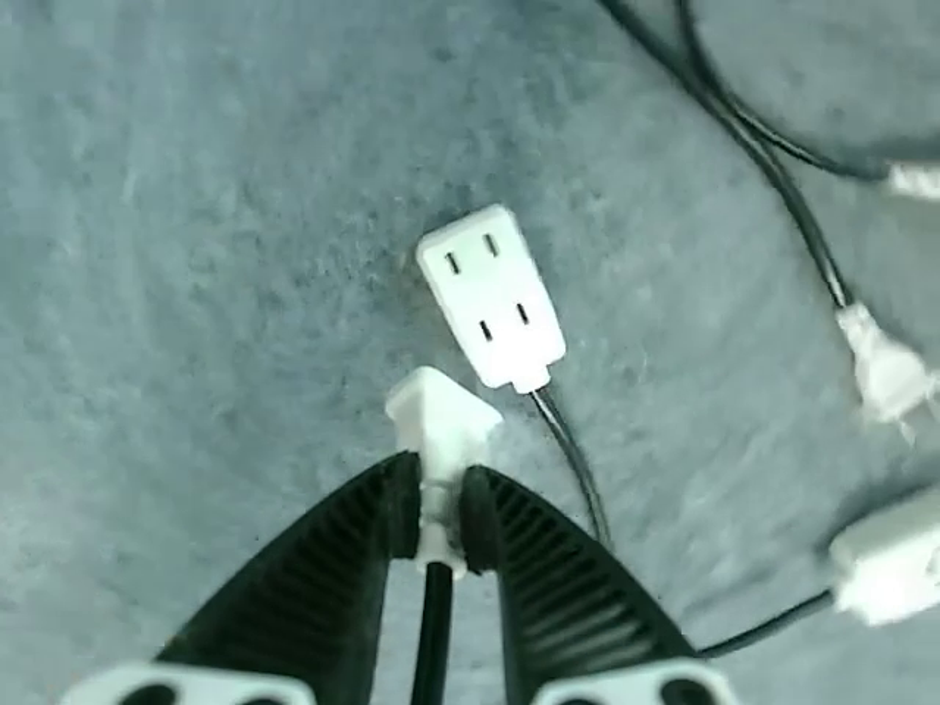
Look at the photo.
The actual length of the white outlet socket at (x=492, y=301) is close to 2 inches.
The breadth of the white outlet socket at (x=492, y=301) is about 1 inch.
Straight-line distance, the grey desk at (x=178, y=221) to the white outlet socket at (x=492, y=301): 4 inches.
